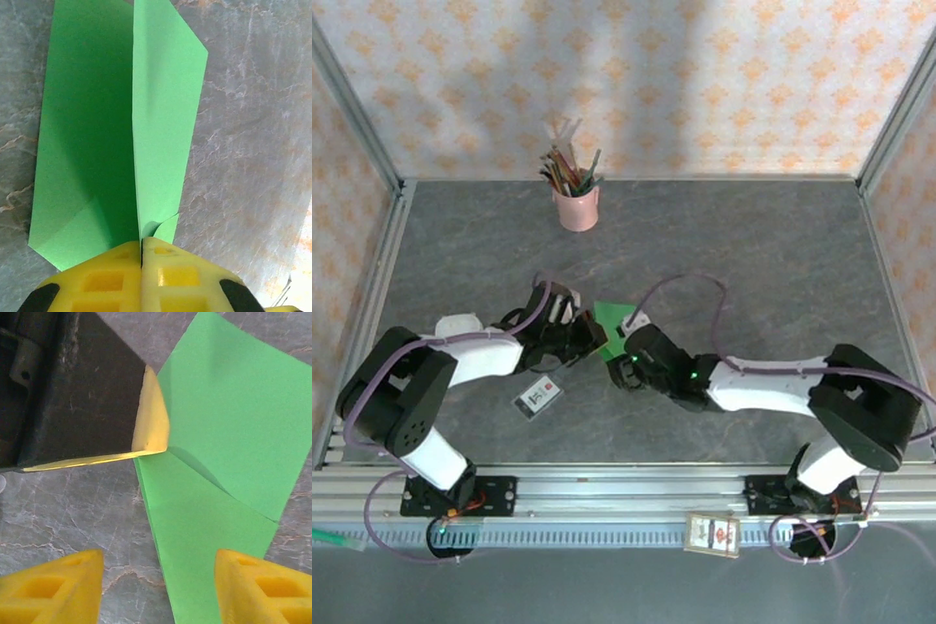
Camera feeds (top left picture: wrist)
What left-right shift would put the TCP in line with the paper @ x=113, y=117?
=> 1.4 cm left
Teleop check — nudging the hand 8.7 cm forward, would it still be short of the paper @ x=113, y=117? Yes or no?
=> No
